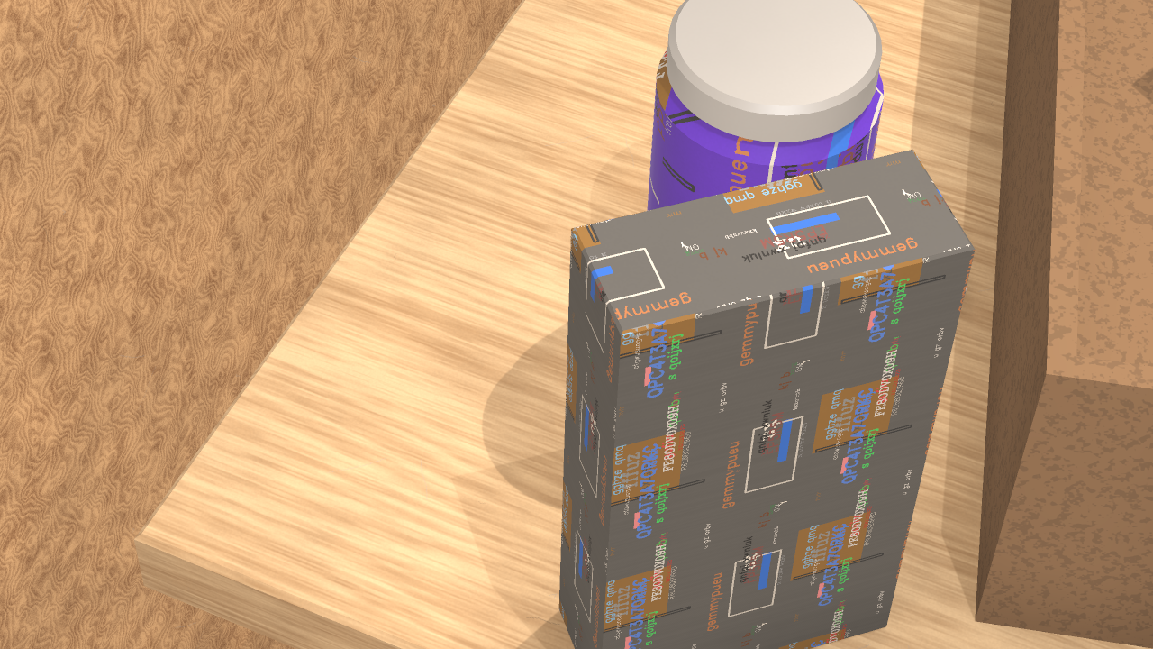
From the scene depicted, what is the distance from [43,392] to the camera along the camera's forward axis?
36.42 inches

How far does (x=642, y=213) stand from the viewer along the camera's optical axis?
0.56 metres

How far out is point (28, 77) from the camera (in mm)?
831

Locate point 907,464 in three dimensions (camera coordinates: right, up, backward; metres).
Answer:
(0.092, -0.039, -0.615)

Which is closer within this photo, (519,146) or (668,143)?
(668,143)

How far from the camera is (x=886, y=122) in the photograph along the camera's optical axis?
0.83m

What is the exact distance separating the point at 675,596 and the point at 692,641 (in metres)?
0.03

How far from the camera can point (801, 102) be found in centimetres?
65.1

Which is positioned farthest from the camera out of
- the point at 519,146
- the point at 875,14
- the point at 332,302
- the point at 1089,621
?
the point at 875,14

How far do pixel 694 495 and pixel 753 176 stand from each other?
0.12m

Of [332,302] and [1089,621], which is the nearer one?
[1089,621]

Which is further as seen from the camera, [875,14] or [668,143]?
[875,14]

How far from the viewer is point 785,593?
25.40 inches

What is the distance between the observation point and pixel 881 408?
0.59 m

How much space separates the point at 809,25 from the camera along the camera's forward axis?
2.210 feet

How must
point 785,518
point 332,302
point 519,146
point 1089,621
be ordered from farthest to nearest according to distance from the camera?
point 519,146 → point 332,302 → point 1089,621 → point 785,518

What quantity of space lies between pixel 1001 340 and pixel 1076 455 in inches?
4.48

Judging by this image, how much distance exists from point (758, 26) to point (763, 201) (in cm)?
12.8

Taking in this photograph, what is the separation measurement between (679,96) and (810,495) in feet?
0.44

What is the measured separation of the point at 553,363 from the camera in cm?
74.8

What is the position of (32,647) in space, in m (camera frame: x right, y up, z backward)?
(-0.246, -0.146, -0.996)

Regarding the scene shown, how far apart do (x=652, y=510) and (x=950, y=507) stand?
15.8 centimetres

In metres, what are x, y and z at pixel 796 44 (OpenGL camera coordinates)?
(0.067, 0.085, -0.668)
